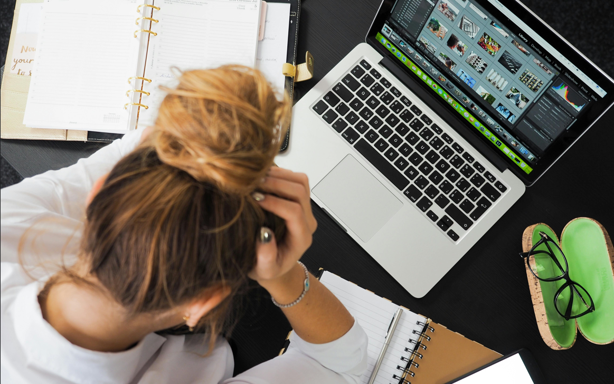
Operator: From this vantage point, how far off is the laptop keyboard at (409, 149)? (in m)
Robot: 0.674
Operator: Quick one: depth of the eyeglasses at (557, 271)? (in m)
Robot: 0.647
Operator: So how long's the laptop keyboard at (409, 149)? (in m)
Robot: 0.276
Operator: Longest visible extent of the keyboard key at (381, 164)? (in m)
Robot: 0.092
